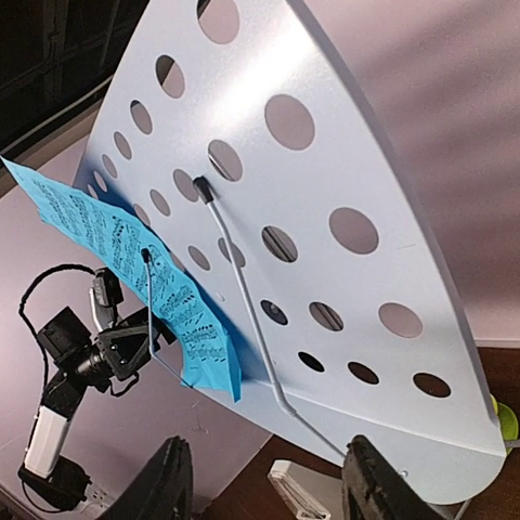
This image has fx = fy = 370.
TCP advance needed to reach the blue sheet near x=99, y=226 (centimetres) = 24.0
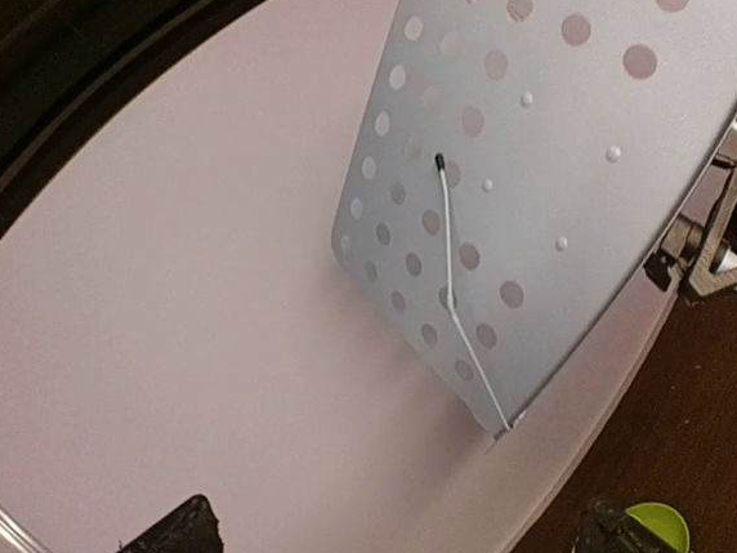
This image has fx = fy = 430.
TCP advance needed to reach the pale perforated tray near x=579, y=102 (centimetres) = 17.3
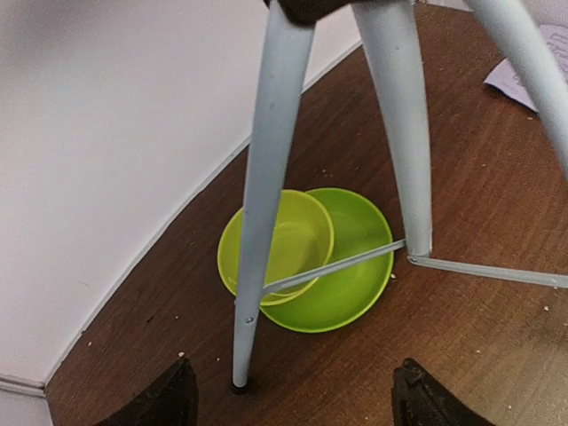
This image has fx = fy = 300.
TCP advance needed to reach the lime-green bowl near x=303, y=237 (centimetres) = 20.9
